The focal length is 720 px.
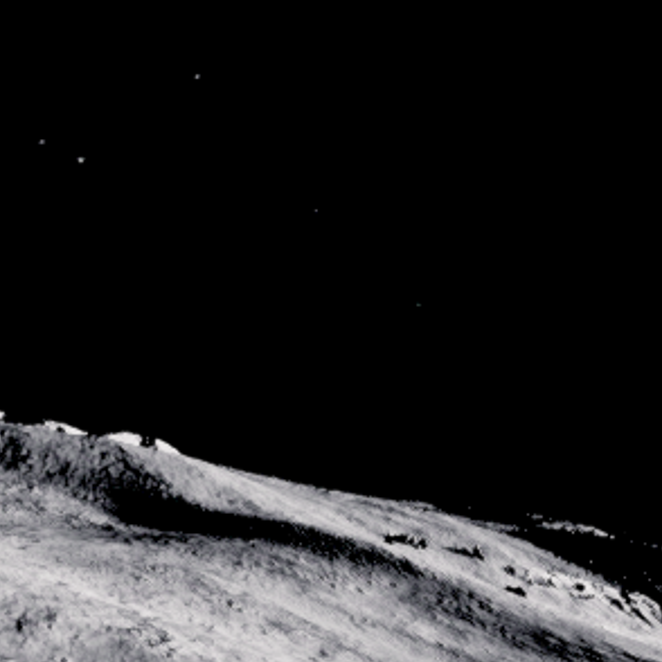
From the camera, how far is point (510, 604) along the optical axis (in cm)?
7426

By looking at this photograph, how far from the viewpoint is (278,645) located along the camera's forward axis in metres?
29.7

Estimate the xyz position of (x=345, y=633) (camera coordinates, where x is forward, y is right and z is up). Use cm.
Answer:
(4310, 83, -1932)

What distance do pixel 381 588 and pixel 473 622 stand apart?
368 inches

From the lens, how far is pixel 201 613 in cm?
3355

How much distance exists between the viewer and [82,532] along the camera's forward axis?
2664 inches

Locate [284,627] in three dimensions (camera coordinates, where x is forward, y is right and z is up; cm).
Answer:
(3685, -255, -1628)

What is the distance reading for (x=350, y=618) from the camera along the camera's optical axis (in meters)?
51.9

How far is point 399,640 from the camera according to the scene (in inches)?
1935

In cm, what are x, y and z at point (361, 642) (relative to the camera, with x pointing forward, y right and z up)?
(4117, 174, -1898)

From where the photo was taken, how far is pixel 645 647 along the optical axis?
68032mm

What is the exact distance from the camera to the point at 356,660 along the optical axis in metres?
32.5

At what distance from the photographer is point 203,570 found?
2047 inches
